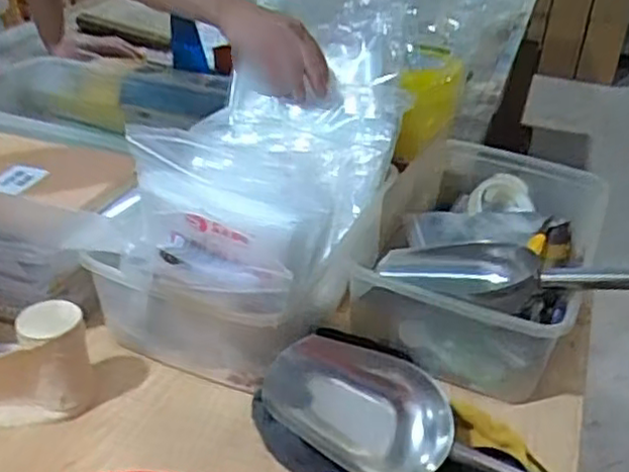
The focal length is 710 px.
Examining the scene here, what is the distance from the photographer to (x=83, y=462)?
2.111ft

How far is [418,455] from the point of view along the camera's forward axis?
0.613 meters

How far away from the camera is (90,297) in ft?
2.548

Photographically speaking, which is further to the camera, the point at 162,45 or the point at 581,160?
the point at 581,160

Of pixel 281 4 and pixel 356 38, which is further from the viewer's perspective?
pixel 281 4

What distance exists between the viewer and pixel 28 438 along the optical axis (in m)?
0.666

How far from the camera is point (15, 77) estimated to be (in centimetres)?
117.6

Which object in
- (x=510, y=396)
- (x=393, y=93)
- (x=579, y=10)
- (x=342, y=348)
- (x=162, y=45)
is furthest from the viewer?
(x=579, y=10)

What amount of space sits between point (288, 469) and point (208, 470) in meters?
0.075

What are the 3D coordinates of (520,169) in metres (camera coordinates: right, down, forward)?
(0.273, -0.088, 0.934)

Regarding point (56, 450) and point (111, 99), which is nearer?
point (56, 450)

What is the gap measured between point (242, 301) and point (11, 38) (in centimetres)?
103.6

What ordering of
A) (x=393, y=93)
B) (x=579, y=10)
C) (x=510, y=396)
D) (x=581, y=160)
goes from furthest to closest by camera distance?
(x=579, y=10) → (x=581, y=160) → (x=393, y=93) → (x=510, y=396)

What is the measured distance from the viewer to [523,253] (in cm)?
73.3

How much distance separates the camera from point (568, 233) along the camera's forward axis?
828 millimetres

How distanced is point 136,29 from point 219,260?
0.852m

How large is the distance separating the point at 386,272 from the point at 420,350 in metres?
0.092

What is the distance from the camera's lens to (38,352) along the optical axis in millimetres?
642

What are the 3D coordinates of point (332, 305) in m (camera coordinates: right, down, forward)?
(0.021, 0.081, 0.825)

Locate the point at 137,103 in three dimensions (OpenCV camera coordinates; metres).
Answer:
(-0.284, -0.212, 1.160)

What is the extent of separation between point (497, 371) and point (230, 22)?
1.851ft

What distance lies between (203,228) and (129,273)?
0.334 ft

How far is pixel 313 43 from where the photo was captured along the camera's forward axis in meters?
0.962
